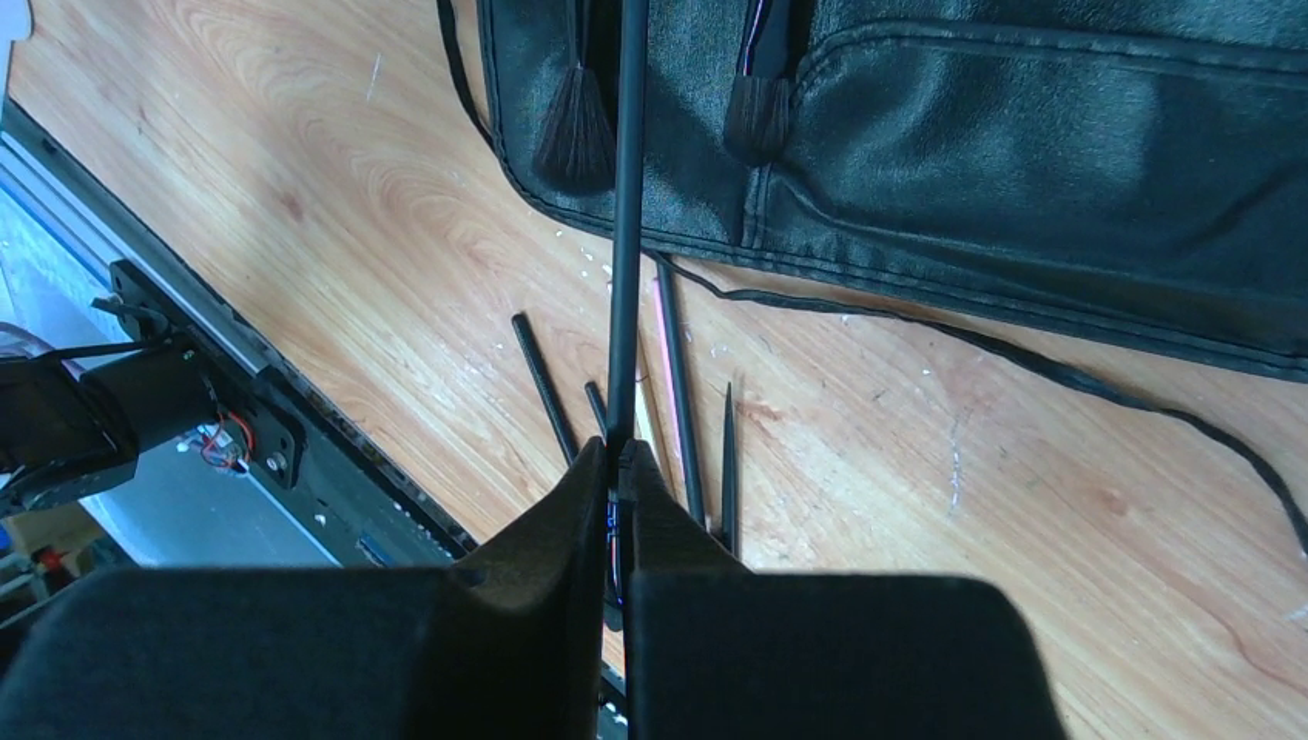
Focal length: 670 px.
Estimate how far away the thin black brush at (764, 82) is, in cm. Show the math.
Real size: about 1.6 cm
Endpoints: (735, 80), (792, 85)
Size in the image = sqrt((792 - 735)^2 + (85 - 80)^2) = 57 px
Distance from the camera = focal length * real size / size in the image = 670 * 1.6 / 57 = 18.8 cm
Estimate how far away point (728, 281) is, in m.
0.226
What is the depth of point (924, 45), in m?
0.165
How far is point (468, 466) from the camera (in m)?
0.358
